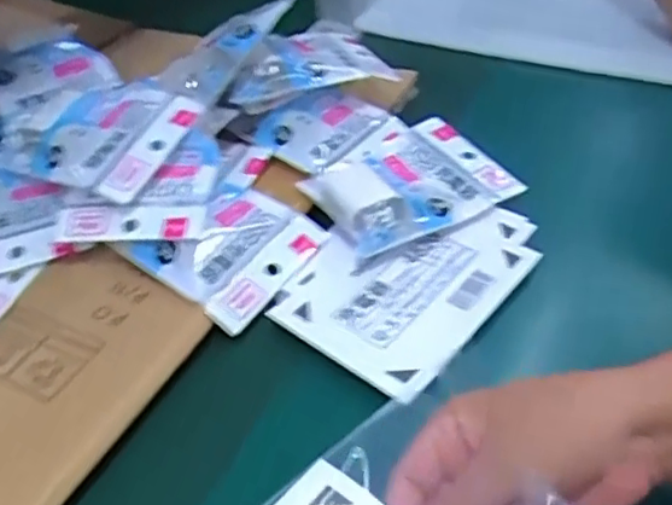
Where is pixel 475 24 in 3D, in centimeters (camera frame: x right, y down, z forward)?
(15.2, -24.6, 79.3)

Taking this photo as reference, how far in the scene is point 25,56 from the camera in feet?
2.038

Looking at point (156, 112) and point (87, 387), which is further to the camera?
point (156, 112)

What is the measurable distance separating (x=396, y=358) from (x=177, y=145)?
209mm

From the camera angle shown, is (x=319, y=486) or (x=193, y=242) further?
(x=193, y=242)

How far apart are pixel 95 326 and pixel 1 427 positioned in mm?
74

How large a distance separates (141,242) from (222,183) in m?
0.073

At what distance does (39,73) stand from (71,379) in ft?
1.004

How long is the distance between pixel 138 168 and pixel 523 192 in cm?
26.0

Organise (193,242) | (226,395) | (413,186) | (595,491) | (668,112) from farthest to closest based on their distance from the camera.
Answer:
(668,112) → (413,186) → (193,242) → (226,395) → (595,491)

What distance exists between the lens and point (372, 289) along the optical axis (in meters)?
0.466

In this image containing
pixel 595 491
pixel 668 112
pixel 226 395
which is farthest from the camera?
pixel 668 112

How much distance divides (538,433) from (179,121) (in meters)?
0.315

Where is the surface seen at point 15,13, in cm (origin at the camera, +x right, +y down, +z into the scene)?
(-34.0, -25.2, 78.1)

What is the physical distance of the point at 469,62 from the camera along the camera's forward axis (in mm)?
683

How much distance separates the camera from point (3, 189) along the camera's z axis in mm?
508

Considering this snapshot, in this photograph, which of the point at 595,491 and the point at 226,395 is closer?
the point at 595,491

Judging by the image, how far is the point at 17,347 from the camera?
43.6 cm

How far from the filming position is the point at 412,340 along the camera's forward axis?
435 millimetres

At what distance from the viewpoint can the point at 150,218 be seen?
1.536 feet

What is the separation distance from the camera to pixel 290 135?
0.547 meters

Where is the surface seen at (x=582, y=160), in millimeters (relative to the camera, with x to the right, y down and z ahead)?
(228, -86, 681)

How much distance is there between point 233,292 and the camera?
1.488 ft
